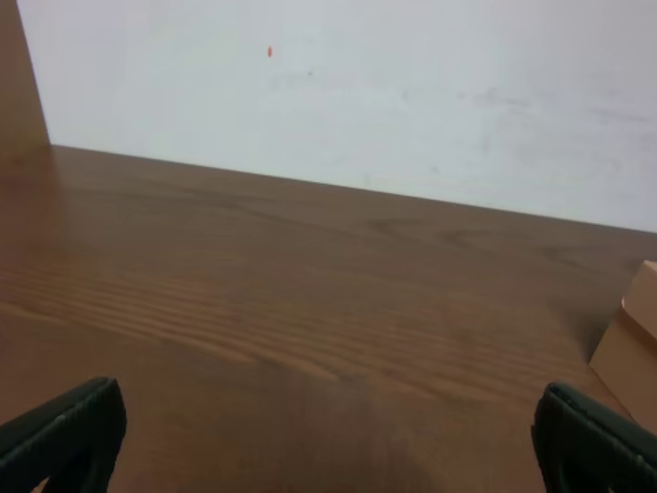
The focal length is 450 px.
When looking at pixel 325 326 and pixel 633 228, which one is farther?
pixel 633 228

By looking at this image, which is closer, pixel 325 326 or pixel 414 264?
pixel 325 326

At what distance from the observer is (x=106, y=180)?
0.596m

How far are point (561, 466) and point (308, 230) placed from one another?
1.450ft

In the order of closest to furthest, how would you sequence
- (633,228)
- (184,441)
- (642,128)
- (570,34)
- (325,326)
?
(184,441) → (325,326) → (570,34) → (642,128) → (633,228)

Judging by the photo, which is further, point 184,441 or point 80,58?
point 80,58

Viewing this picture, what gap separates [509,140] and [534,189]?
0.078 meters

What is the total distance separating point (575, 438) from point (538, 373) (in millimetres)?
300

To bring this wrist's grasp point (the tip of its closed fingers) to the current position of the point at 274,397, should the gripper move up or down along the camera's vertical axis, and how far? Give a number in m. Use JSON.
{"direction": "down", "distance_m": 0.072}

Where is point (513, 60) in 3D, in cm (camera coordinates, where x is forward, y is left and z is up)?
(51.8, -21.7, 21.7)

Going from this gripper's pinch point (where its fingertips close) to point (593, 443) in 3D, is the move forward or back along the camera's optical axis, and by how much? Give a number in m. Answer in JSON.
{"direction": "back", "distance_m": 0.020}

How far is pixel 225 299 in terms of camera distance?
39.8 centimetres

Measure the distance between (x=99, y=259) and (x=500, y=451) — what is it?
389 millimetres

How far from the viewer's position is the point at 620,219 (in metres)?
0.588

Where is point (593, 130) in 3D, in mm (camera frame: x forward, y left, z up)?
(540, -323, 141)

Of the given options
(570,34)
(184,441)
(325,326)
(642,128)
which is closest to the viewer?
(184,441)

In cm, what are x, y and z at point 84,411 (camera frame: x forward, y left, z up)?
(8.1, 4.5, -3.0)

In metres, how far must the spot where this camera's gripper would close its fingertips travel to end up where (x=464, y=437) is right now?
0.236

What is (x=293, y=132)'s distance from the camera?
61.5 centimetres

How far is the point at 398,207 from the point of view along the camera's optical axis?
0.591m

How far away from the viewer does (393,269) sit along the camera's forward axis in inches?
18.13

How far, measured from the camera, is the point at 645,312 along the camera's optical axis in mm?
301

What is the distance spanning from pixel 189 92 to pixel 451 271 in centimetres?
42.8

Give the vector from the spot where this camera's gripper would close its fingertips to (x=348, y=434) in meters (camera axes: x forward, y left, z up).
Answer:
(0.193, -0.014, -0.089)

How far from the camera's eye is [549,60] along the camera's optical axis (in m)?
0.511

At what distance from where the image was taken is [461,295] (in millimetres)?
428

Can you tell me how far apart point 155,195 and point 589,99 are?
21.38 inches
